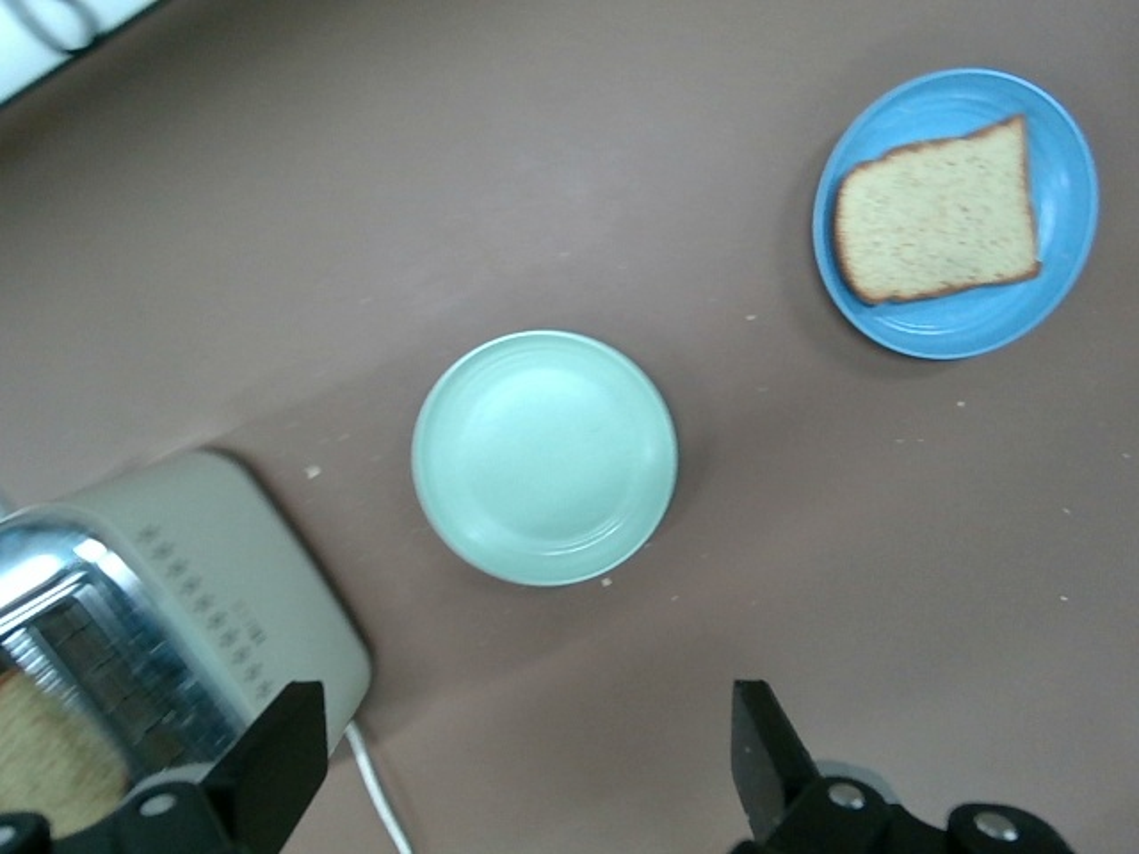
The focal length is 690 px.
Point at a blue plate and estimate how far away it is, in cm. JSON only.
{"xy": [954, 102], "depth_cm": 48.3}
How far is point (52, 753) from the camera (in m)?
0.396
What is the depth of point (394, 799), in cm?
61.1
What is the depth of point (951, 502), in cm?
55.0
